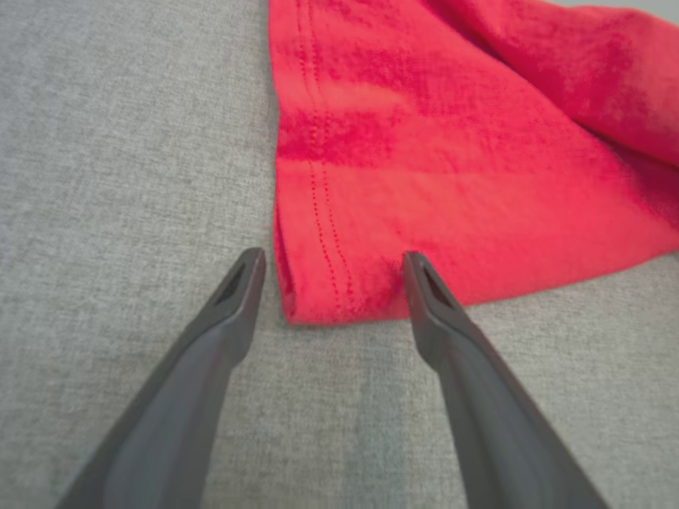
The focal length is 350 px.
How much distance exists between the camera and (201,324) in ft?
0.243

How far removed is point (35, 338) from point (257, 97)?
0.102m

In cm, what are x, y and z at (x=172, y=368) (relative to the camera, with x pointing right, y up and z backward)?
(-3.2, -2.2, -6.5)

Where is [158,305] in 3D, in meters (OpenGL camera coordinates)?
(-0.049, -0.014, -0.091)

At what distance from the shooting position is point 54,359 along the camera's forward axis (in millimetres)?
80

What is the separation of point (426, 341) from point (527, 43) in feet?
0.497

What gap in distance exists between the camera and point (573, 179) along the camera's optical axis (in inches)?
6.12

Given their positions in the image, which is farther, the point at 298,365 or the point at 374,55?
the point at 374,55

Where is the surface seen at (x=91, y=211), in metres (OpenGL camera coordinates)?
(-0.071, 0.012, -0.094)

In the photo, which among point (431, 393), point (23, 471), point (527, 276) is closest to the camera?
point (23, 471)

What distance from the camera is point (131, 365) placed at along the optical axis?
3.32 inches

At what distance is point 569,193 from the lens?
0.151 meters

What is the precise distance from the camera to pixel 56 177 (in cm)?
9.4

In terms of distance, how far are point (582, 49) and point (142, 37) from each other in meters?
0.186

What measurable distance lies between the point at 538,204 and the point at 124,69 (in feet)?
0.544

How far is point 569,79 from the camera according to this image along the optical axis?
0.518 feet

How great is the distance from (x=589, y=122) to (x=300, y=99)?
0.140 meters

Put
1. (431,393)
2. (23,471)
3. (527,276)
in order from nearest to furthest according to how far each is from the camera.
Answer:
(23,471)
(431,393)
(527,276)

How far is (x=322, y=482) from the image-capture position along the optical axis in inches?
3.54

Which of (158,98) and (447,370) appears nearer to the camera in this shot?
(447,370)

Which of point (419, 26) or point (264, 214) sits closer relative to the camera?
point (264, 214)

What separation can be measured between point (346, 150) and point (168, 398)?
0.099 metres

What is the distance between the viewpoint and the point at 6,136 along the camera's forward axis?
9.4 centimetres
